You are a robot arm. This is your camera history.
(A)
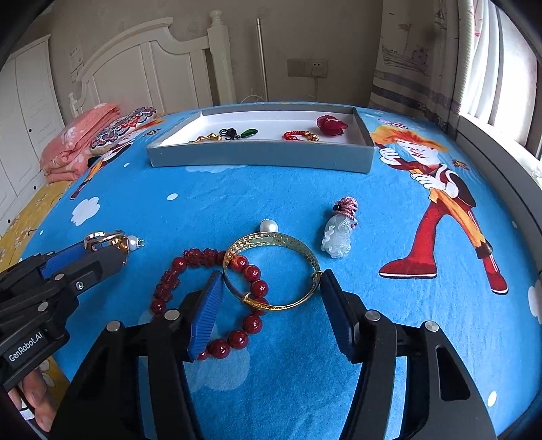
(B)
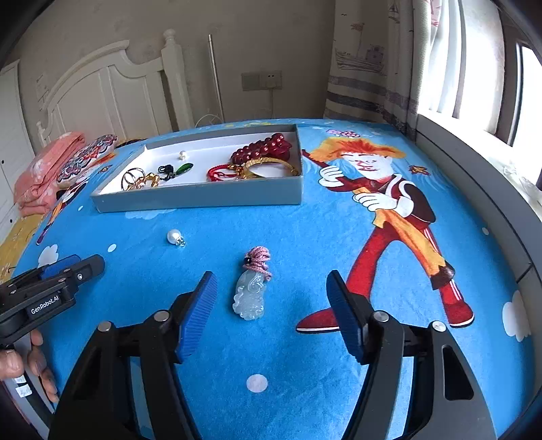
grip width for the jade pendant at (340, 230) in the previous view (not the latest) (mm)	20
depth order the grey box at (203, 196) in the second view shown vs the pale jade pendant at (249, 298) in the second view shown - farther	grey box
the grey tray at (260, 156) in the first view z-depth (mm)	223
